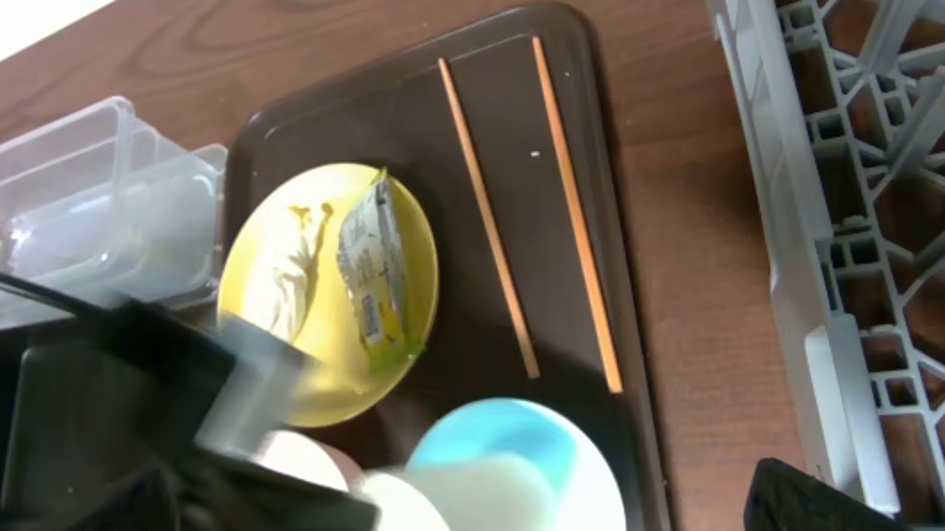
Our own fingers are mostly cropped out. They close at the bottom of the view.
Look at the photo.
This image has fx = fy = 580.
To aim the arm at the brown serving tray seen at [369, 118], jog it 6.2 cm left and 1.6 cm up.
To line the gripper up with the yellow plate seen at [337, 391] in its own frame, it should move 7.8 cm left and 14.8 cm down.
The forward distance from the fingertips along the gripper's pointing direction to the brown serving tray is 38.0 cm.
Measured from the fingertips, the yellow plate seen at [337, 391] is 31.1 cm away.
